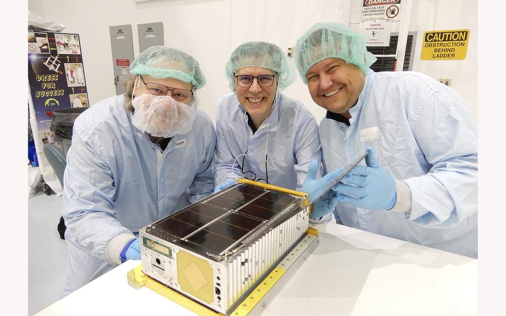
The blue nitrile glove at column 368, row 186 — depth?

0.94 m

Tell me the distance between the man in blue cleanroom suit at column 135, row 163 and the white sleeve cuff at column 402, row 198.

0.87 m

Could you figure out which of the white sleeve cuff at column 402, row 198 and the trash bin is farther away?

The trash bin

Measure how far the blue nitrile glove at column 368, row 186 and the trash bin at column 65, row 126 are from each other.

1.84 m

